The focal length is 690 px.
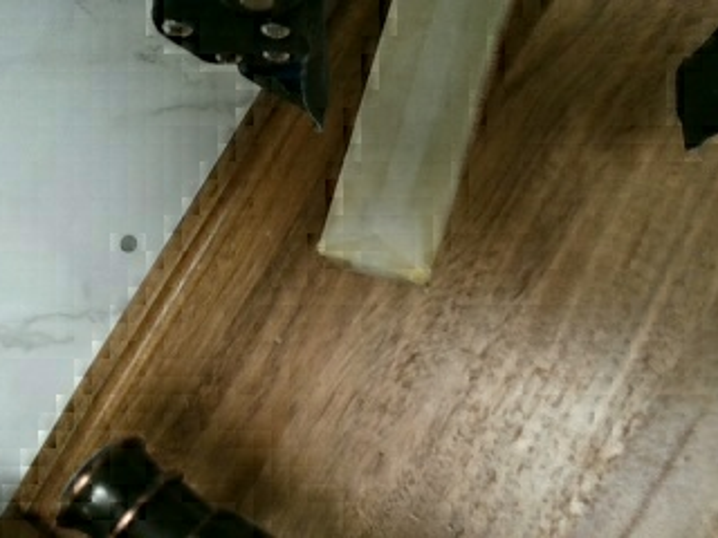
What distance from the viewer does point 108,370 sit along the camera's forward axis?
0.752 feet

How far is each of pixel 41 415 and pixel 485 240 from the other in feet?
0.544

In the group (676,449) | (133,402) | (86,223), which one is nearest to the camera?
(676,449)

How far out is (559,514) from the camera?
205 millimetres

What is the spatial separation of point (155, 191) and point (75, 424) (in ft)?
0.273

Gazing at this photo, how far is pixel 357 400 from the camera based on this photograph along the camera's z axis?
217 millimetres

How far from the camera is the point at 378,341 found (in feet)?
0.713

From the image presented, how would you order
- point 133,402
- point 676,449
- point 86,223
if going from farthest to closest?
point 86,223, point 133,402, point 676,449

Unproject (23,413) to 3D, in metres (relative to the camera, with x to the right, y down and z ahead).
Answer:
(-0.119, 0.051, 0.247)

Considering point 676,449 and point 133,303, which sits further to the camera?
point 133,303

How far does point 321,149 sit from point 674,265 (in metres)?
0.114

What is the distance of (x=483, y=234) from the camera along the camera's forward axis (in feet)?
0.703

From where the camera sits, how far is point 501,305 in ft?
0.696

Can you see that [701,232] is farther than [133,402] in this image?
No

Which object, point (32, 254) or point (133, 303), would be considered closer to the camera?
point (133, 303)

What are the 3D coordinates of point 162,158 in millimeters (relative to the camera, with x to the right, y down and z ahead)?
(-70, -40, 247)

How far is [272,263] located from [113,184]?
0.071m

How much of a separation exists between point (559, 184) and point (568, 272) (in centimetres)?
2.7

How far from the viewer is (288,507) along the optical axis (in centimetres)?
21.7

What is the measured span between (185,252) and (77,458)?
3.00 inches

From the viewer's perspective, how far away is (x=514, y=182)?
0.214 meters

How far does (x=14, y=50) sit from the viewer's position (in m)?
0.258

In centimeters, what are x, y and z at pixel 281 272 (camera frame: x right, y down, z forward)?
(-2.5, 0.1, 22.3)
